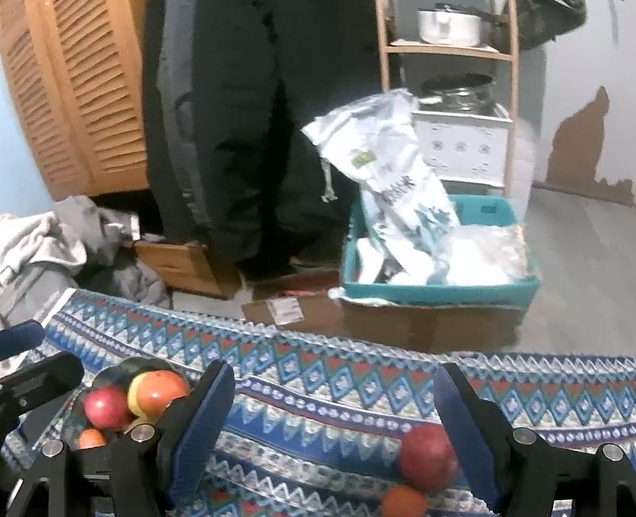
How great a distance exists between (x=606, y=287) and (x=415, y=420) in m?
1.038

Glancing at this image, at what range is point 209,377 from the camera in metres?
0.097

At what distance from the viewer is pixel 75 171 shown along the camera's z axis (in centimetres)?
88.5

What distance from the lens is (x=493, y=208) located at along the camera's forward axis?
67.5 cm

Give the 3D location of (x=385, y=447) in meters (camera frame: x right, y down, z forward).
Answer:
(0.075, 0.212, 0.330)

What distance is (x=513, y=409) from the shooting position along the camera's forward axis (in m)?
0.324

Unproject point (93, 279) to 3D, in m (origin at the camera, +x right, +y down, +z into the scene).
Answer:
(-0.690, 0.051, 0.864)

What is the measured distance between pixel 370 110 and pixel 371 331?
411 mm

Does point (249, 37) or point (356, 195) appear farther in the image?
point (356, 195)

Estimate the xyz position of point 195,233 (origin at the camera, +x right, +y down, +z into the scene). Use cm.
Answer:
(-29.3, -6.3, 76.4)

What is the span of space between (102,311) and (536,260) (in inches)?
51.01

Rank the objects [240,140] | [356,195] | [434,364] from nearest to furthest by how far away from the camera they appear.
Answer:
[434,364] → [240,140] → [356,195]

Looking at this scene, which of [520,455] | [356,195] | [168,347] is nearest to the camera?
[520,455]

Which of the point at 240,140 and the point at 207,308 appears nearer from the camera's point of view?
the point at 240,140

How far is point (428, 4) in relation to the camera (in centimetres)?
69.7

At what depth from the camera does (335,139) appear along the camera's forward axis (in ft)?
1.746

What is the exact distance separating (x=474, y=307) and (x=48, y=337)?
833mm

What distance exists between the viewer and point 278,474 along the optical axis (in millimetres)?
311

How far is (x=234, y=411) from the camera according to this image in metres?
0.361

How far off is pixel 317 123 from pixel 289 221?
0.853 feet

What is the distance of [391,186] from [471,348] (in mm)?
358

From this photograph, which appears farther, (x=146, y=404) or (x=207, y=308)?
(x=207, y=308)

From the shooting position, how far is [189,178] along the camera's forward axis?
2.169ft
